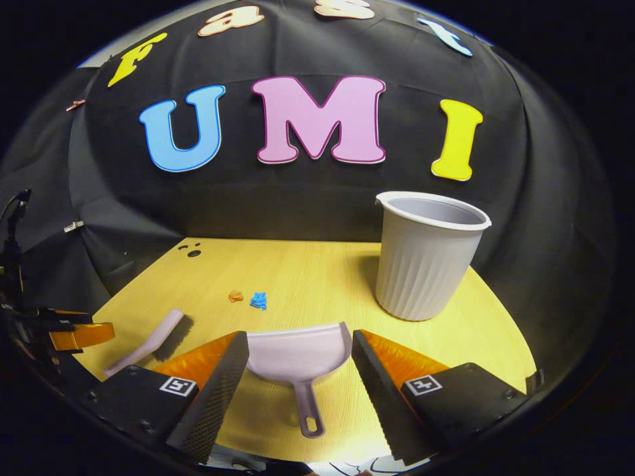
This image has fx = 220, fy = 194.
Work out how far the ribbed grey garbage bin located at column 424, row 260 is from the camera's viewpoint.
32.0 centimetres
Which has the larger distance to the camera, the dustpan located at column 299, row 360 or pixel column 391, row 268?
Pixel column 391, row 268
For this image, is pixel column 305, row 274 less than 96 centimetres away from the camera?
Yes
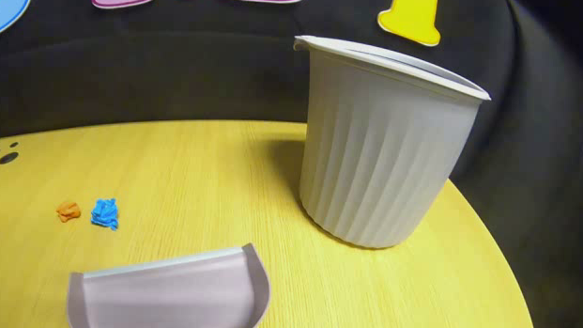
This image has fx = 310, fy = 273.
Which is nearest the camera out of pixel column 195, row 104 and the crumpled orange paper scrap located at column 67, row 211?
The crumpled orange paper scrap located at column 67, row 211
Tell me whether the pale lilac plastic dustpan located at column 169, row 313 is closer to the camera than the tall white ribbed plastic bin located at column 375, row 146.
Yes
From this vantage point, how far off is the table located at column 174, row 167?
46.3 centimetres
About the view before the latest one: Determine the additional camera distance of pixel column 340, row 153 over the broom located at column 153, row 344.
33.6 centimetres
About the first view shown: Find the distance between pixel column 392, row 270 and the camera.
37.4 centimetres
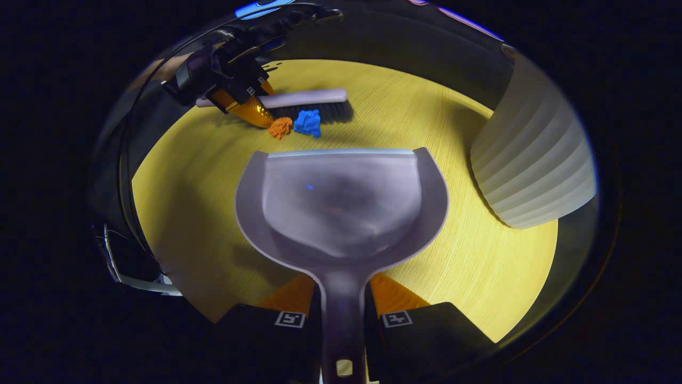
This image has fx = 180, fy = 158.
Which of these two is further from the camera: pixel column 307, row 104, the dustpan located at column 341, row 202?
Pixel column 307, row 104
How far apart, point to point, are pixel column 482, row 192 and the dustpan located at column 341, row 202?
18.0 centimetres
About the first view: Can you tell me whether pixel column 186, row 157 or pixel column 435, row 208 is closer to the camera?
Pixel column 435, row 208
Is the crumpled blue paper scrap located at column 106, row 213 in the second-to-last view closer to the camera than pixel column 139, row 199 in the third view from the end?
Yes
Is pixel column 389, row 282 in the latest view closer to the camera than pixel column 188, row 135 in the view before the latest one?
Yes
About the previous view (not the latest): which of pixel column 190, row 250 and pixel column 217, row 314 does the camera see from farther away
Pixel column 190, row 250
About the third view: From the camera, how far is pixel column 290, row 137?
21.4 centimetres
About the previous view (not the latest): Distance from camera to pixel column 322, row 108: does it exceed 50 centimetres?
No
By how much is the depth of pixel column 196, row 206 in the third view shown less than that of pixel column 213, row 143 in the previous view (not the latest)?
38.3 centimetres
